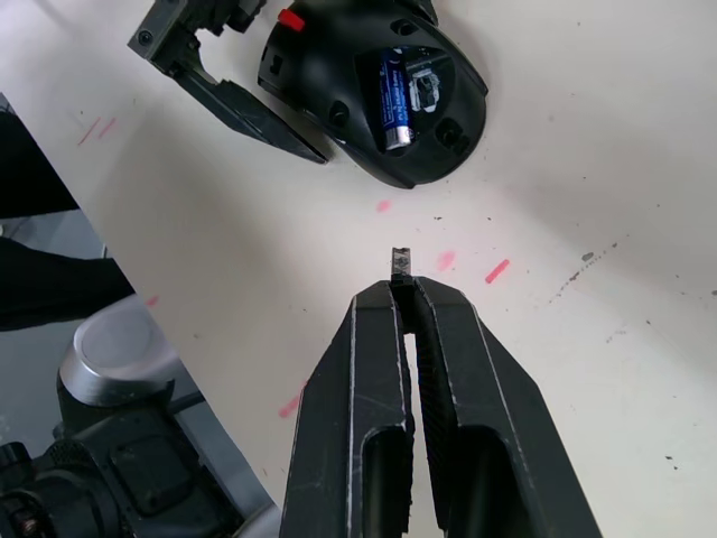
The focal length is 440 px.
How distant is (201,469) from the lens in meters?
0.356

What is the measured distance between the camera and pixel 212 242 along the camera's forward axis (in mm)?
221

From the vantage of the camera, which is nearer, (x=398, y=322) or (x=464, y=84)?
(x=398, y=322)

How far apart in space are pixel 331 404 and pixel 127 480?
0.330 m

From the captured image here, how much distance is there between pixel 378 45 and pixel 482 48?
0.154 feet

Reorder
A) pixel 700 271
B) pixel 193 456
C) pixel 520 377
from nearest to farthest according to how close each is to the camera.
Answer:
pixel 520 377, pixel 700 271, pixel 193 456

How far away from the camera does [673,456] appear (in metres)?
0.139

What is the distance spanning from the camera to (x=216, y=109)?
0.188 metres

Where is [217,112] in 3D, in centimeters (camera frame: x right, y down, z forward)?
(-6.0, -6.7, 18.9)

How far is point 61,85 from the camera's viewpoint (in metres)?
0.285

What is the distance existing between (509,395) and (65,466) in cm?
37.0

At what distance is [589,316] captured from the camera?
0.153 metres

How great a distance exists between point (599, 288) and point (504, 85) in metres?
0.088

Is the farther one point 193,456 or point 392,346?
point 193,456

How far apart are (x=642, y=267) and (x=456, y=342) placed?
0.375 ft

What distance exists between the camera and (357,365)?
0.067 meters

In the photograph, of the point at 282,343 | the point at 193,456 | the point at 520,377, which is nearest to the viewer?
the point at 520,377

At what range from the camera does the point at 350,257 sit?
192 mm

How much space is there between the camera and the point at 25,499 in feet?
0.908

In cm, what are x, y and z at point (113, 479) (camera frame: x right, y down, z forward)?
(-17.7, 15.6, 31.5)

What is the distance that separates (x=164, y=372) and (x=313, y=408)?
388 millimetres

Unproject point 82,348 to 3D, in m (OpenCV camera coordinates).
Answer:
(-0.246, 0.074, 0.388)
